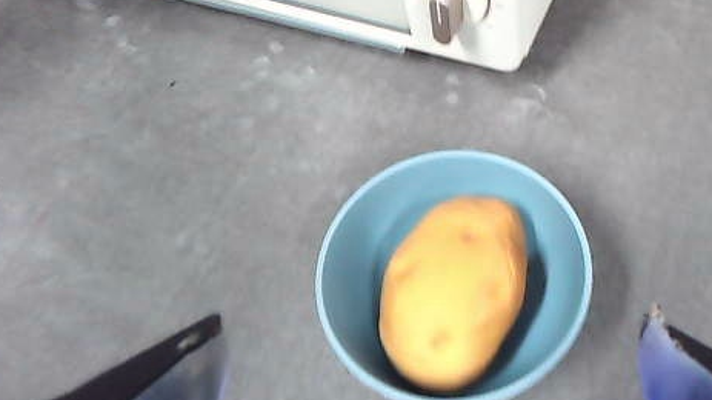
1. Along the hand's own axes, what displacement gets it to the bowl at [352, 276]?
left by 3.8 cm, down by 8.1 cm, forward by 17.8 cm
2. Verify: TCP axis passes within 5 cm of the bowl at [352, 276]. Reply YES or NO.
NO
